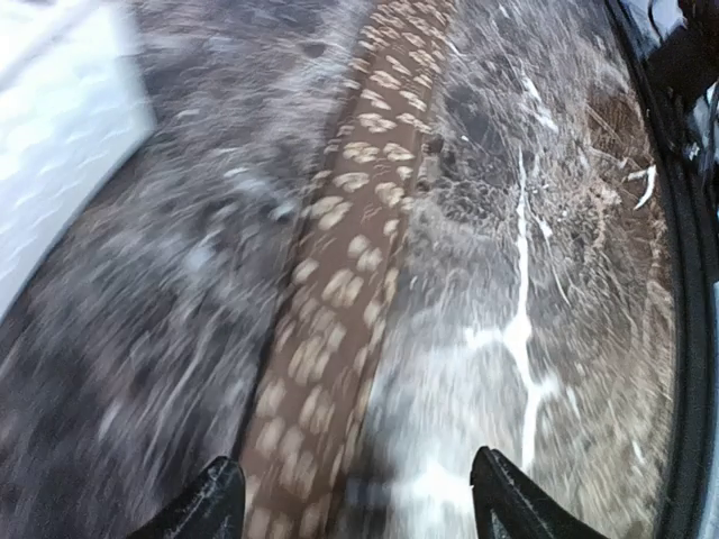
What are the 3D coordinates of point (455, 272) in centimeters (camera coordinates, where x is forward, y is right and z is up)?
(15.4, 4.3, 0.0)

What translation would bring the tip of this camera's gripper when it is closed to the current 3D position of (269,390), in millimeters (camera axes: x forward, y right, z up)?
(31, -30, 14)

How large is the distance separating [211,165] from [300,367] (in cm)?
9.3

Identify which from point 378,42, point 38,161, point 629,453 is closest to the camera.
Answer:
point 38,161

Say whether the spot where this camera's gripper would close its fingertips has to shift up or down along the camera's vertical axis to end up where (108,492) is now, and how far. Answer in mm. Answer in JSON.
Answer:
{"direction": "down", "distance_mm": 26}

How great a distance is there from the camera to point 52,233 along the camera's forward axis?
0.405 ft

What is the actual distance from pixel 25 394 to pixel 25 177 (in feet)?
0.28

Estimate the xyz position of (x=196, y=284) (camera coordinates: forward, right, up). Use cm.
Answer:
(13.7, -5.8, -0.5)

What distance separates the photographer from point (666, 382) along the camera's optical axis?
0.501ft

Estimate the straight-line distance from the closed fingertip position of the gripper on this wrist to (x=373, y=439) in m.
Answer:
0.04

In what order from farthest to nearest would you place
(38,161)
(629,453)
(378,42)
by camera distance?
(378,42)
(629,453)
(38,161)

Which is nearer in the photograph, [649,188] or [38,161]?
[38,161]

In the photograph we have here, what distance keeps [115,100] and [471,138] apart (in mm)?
164

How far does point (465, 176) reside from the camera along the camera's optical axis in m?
0.17

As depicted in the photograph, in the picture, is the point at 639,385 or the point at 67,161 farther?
the point at 639,385

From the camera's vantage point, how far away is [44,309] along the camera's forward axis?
0.12 m

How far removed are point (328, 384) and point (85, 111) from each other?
131mm

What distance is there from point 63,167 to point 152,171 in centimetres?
4.3

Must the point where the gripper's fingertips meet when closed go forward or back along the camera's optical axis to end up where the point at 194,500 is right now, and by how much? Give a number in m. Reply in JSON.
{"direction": "back", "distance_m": 0.025}

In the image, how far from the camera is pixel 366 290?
0.14m

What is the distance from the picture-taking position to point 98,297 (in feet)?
0.42

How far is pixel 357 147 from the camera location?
16.4 centimetres

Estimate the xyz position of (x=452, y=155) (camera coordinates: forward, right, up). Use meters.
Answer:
(0.176, 0.049, 0.056)

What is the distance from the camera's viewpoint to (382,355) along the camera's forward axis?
138 mm

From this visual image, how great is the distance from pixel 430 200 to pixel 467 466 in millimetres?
111

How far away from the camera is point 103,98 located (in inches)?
4.39

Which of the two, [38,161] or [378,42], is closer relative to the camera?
[38,161]
